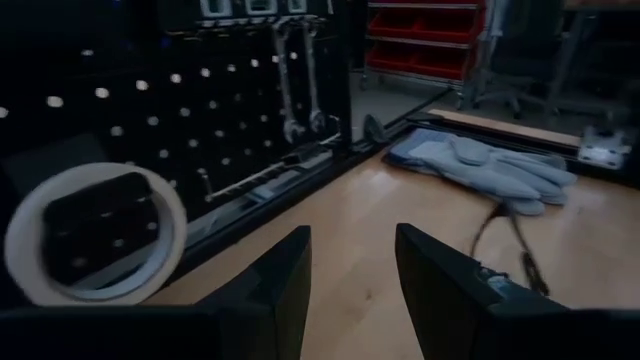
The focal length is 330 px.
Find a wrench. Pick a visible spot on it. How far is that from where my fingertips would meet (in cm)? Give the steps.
Where the fingertips would meet: pixel (352, 239), depth ≈ 11.0 cm
Wrench: pixel (294, 129), depth ≈ 41.5 cm
Forward = object depth - fingertip depth = 41.5 - 11.0 = 30.5 cm
Right of the fingertips ≈ -4.6 cm
Down from the fingertips ≈ -8.8 cm
Distance = √(forward² + right² + down²) = √(30.5² + (-4.6)² + (-8.8)²) = 32.1 cm
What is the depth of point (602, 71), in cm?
234.9
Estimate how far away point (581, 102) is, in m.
2.314
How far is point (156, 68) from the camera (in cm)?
28.5
